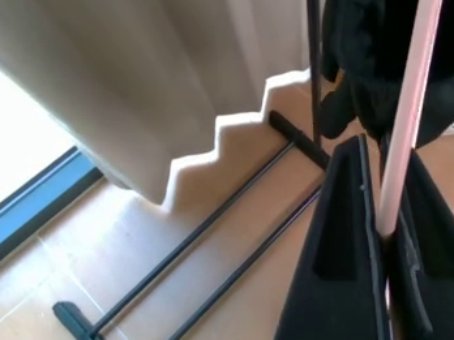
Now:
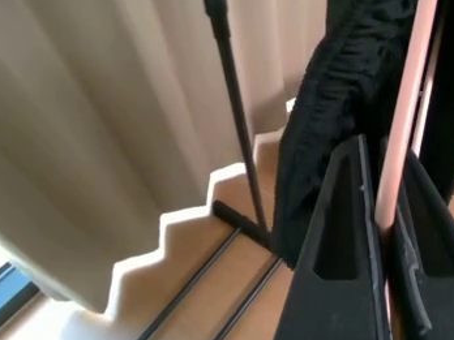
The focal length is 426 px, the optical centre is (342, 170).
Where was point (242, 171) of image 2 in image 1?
[299, 78]
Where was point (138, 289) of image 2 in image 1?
[193, 187]
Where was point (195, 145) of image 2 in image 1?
[258, 51]
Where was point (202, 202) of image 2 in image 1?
[258, 108]
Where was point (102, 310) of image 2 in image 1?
[159, 202]
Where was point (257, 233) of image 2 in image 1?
[311, 149]
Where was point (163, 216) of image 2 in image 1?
[219, 118]
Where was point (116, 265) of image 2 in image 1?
[173, 161]
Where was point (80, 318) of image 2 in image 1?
[140, 205]
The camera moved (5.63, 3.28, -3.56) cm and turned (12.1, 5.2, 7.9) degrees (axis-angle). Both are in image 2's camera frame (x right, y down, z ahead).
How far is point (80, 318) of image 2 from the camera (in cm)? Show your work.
In image 1: (140, 205)
Lens distortion: small
Corrected for the turn = (140, 205) rotated by (-12.1, -5.2, -7.9) degrees = (93, 336)
Parallax in y = 336 - 318 = 18 px
Pixels from centre = 336 - 170 = 166 px
Depth = (focal length * move down - pixels from centre * move ahead) / parallax = (426 * 3.28 - 166 * (-3.56)) / 18 = (1397.28 - (-590.96)) / 18 = 1988.24 / 18 = 110.5 cm
